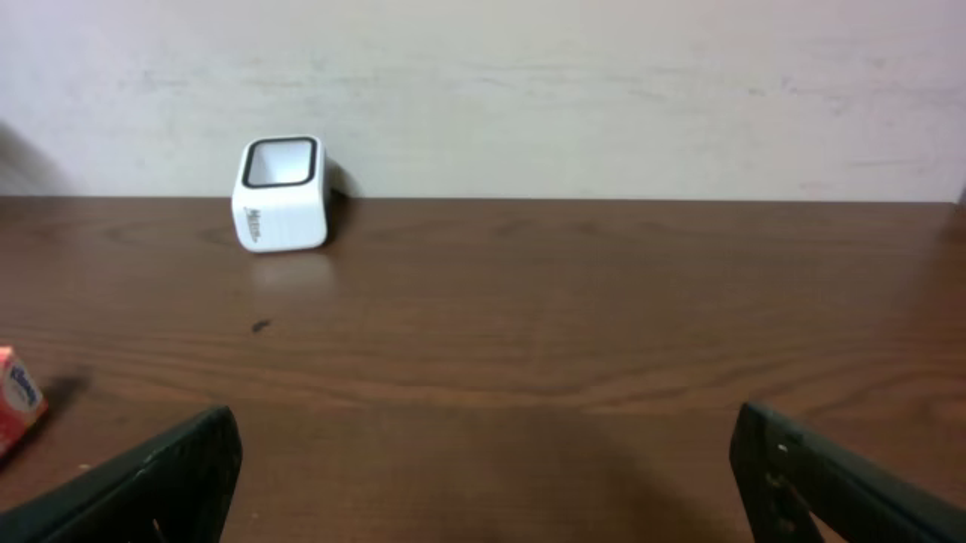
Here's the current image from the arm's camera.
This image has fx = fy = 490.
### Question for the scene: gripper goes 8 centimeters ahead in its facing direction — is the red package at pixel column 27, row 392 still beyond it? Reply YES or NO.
YES

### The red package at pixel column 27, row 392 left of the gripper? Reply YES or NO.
YES

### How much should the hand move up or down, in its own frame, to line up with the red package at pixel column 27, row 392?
down 12.6 centimeters

